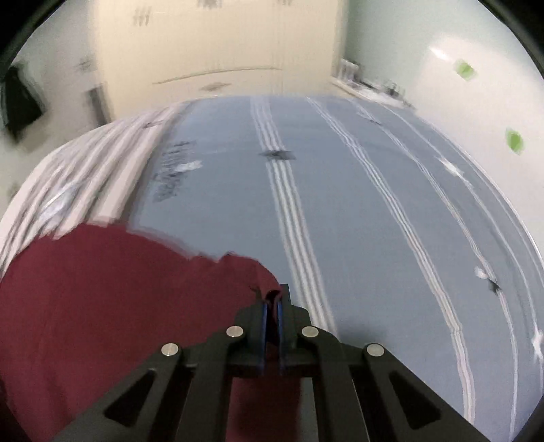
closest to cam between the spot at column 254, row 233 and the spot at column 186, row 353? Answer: spot at column 186, row 353
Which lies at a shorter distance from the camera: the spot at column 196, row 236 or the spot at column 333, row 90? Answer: spot at column 196, row 236
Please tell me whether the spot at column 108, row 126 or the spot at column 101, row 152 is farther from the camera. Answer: spot at column 108, row 126
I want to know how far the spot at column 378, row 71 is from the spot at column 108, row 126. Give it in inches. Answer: 61.0
